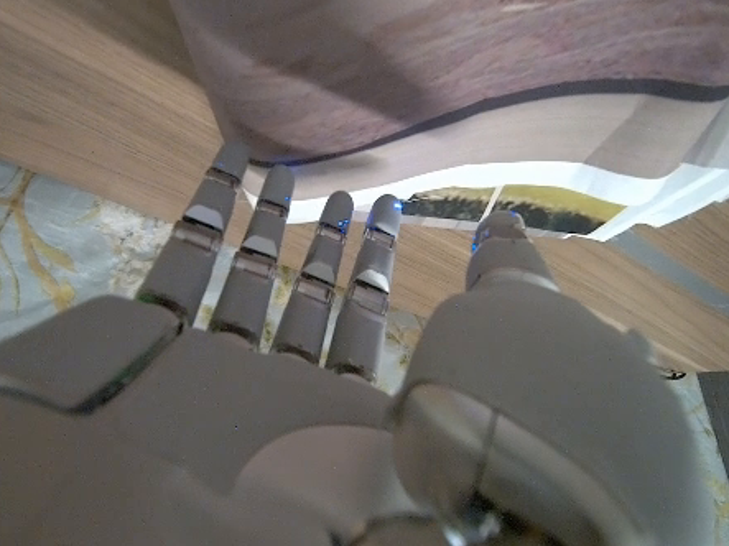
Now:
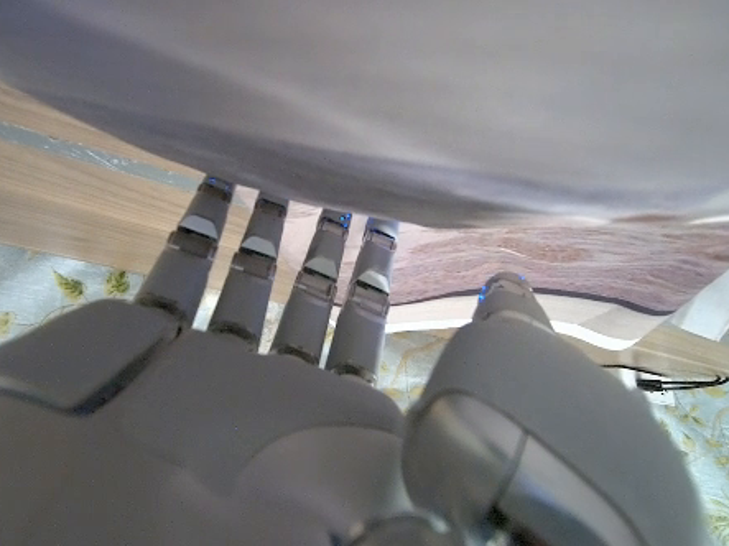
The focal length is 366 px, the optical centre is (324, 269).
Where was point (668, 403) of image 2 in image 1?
hidden
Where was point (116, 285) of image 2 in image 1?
out of view
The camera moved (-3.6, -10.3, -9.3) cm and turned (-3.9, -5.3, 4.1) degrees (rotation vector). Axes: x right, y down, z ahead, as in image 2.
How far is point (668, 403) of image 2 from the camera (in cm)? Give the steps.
Match in image 1: hidden, so can't triangulate
Estimated depth ≈ 72.1 cm
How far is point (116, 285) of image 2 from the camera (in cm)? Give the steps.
Match in image 1: out of view, so can't triangulate
Estimated depth ≈ 45.2 cm
